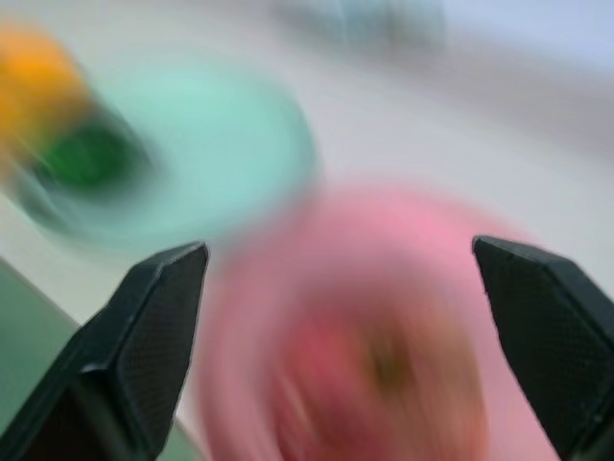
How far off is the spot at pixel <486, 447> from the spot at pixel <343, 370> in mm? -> 63
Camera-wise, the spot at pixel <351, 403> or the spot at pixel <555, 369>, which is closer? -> spot at pixel <555, 369>
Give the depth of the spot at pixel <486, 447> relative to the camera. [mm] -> 149
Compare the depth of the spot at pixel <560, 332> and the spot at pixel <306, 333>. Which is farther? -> spot at pixel <306, 333>
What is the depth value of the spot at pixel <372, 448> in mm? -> 148
